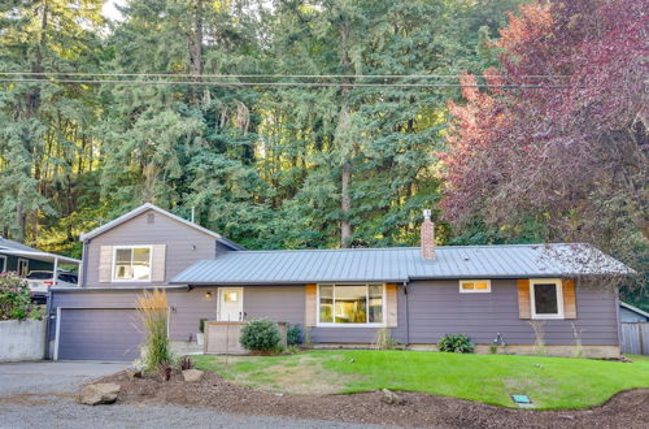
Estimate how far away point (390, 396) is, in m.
7.949
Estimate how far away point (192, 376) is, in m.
9.102
